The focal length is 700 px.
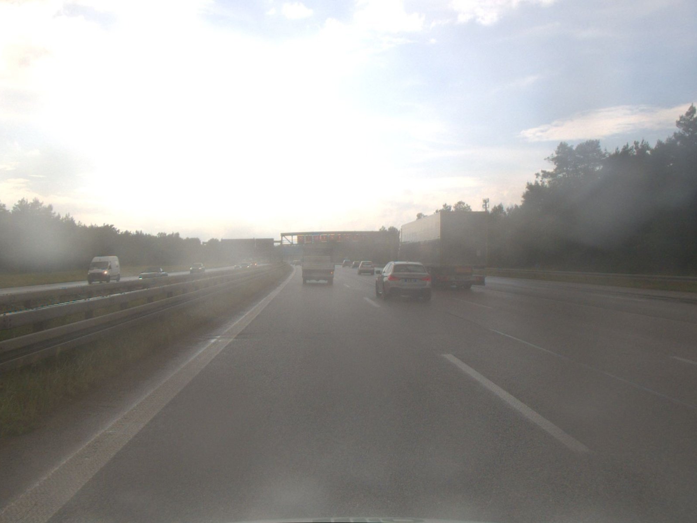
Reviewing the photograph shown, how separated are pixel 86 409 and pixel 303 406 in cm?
210

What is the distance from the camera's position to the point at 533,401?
735 centimetres

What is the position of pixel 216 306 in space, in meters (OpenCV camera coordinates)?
(-3.67, 1.18, 19.44)

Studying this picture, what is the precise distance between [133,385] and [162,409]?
1.39 metres

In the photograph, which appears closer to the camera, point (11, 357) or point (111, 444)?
point (111, 444)

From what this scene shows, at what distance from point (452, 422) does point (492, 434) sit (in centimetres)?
40

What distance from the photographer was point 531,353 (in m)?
11.1

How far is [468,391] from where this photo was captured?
7906mm

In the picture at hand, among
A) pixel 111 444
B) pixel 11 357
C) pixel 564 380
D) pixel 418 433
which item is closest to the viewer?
pixel 111 444

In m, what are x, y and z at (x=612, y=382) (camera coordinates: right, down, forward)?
(3.15, 1.37, 8.47)

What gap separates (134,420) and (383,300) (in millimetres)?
19438

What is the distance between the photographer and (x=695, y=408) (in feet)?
23.3

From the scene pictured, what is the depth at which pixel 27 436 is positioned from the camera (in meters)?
5.80

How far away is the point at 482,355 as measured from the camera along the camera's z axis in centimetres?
1101

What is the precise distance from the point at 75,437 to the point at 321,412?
2.22 meters

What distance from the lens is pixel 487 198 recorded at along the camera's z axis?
3634cm

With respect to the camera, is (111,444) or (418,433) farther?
(418,433)

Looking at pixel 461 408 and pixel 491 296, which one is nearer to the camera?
pixel 461 408

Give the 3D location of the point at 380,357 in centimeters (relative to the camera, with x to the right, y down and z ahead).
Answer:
(47, 135, 1046)

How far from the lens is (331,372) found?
29.4 feet

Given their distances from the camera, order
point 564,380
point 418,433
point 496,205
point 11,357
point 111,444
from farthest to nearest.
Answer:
point 496,205 > point 564,380 > point 11,357 > point 418,433 > point 111,444

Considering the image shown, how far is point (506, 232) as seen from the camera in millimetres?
36255

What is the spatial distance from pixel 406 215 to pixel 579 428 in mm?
30455
